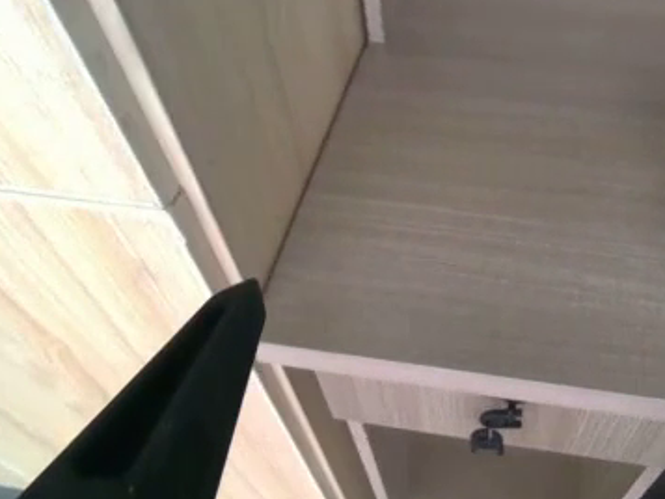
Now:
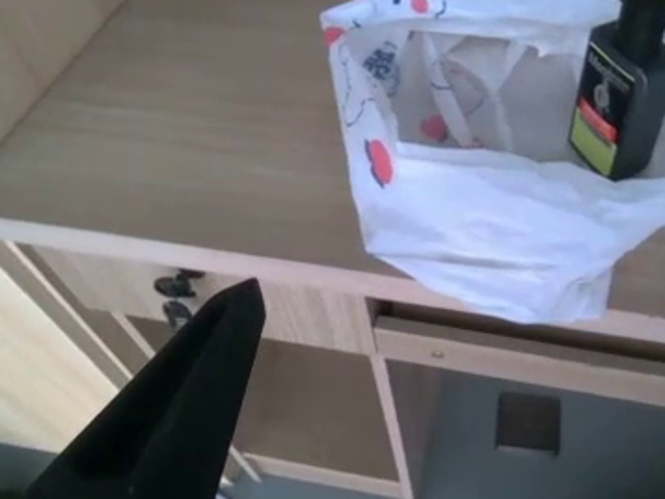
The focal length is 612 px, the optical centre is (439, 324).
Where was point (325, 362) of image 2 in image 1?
hidden
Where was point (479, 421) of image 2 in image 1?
hidden
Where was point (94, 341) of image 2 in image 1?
[309, 443]
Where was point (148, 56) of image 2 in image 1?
[407, 134]
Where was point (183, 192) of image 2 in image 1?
[521, 313]
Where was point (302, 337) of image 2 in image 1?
[595, 452]
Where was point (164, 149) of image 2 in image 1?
[476, 256]
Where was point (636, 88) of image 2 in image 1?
out of view
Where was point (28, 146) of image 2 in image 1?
[313, 253]
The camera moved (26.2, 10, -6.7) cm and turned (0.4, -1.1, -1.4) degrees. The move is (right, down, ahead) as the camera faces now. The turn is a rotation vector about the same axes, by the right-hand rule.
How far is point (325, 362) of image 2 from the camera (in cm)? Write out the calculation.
In image 1: hidden, so can't triangulate
Depth by eye ≈ 106.6 cm
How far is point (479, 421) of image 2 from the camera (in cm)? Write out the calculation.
In image 1: hidden, so can't triangulate
Depth by eye ≈ 113.6 cm
